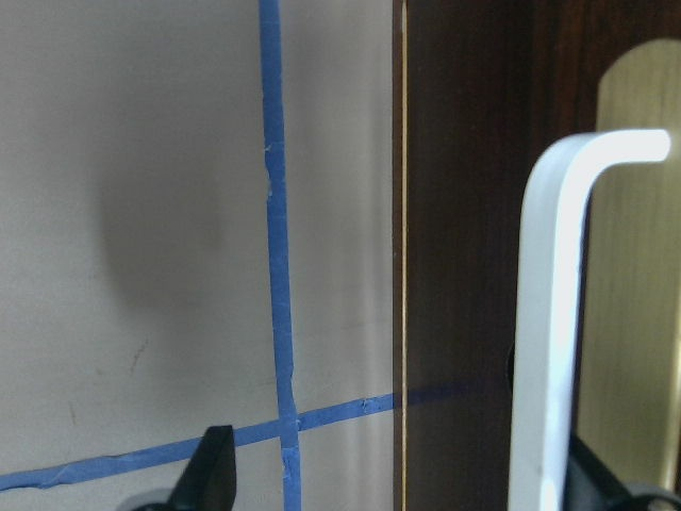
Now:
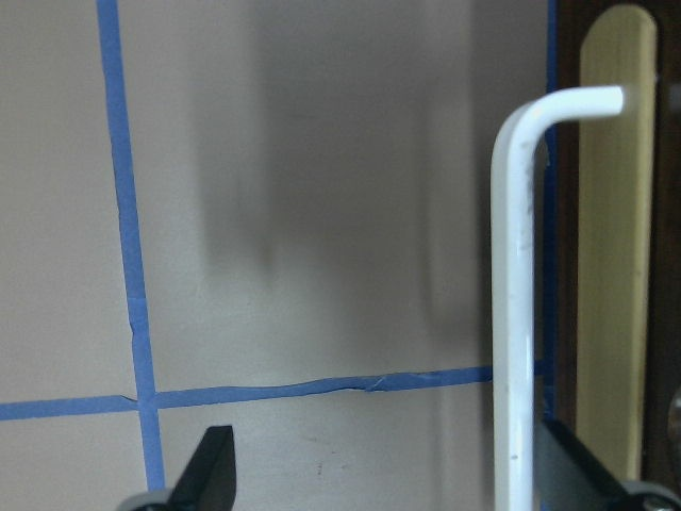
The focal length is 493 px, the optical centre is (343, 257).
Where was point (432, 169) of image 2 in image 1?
[116, 201]
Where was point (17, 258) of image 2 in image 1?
out of view
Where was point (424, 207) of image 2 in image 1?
[107, 249]
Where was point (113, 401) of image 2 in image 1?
out of view
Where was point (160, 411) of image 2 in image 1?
out of view
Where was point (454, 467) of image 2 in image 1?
out of view
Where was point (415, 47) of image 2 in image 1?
[78, 42]
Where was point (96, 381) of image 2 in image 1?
out of view
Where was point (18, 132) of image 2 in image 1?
out of view
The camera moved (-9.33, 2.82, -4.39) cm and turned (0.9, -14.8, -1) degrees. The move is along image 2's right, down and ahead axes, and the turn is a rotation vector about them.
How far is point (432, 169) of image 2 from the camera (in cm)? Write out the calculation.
Same point in image 1: (116, 201)
Lens distortion: small
With the camera's turn undone = (116, 201) rotated by (-0.9, 14.8, 1) degrees = (258, 210)
Shift in x = 258 - 432 = -174 px
Pixels from centre = 258 - 343 = -85 px
Depth = (focal length · move right - pixels from centre · move ahead) / shift = (493 · (-9.33) - (-85) · (-4.39)) / (-174) = (-4599.69 - 373.15) / (-174) = -4972.84 / (-174) = 28.6 cm
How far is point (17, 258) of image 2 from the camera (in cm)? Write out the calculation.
Same point in image 1: out of view, so can't triangulate
Depth by eye ≈ 26.5 cm
